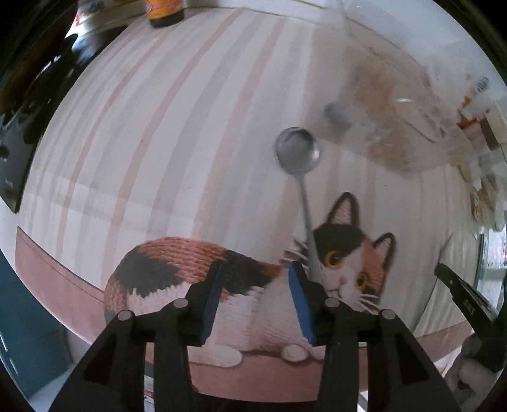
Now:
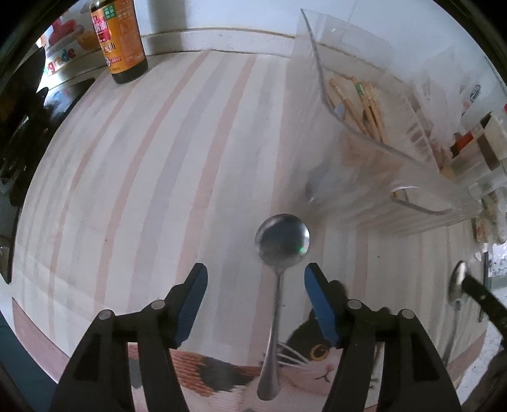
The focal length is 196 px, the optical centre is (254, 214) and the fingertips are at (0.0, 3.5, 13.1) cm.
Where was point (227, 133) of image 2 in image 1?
[262, 68]
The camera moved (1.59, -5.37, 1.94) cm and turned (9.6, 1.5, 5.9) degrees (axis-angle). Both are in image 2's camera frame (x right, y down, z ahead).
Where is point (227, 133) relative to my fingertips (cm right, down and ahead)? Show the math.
Same point in image 1: (262, 68)
Lens distortion: too large to triangulate
Estimated depth: about 20.8 cm
Right of the camera: about -3.2 cm
Down from the camera: about -9.3 cm
Offset = (right, down, depth) - fingertips = (-3.2, -9.3, 20.8) - (0.0, 3.5, 13.1) = (-3.2, -12.8, 7.7) cm
Would closing now pinch that exact spot? no
